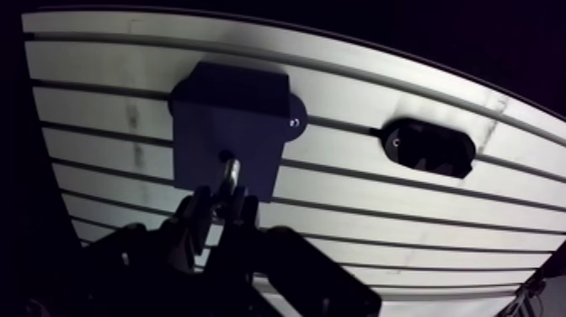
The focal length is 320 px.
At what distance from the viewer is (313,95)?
0.863 ft

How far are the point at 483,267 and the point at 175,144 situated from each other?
0.491 meters

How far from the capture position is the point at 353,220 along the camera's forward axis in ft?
1.165

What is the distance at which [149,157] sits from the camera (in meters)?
0.306

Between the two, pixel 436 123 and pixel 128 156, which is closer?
pixel 436 123

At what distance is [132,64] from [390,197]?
28.6 cm

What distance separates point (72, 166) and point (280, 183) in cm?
24.1

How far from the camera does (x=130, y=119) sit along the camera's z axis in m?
0.278

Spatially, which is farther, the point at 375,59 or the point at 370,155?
the point at 370,155

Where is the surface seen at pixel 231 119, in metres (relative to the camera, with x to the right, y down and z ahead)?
(-0.030, -0.030, 0.199)

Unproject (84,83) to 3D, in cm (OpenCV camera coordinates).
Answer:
(-18.5, -7.9, 25.9)

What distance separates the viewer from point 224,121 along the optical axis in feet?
0.656

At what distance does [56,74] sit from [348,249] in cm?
38.4

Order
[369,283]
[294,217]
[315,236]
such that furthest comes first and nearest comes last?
1. [369,283]
2. [315,236]
3. [294,217]

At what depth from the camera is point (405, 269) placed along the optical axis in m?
0.422

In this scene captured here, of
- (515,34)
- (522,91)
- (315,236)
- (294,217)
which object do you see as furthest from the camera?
(315,236)

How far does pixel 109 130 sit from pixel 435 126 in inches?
12.28

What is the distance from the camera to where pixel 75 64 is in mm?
241

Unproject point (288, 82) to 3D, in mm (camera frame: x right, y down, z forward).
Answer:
(7, -65, 242)

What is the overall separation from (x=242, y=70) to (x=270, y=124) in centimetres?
6.8

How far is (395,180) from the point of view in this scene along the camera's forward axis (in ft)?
1.054

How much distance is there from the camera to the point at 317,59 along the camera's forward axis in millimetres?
247

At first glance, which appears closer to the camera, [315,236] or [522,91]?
[522,91]
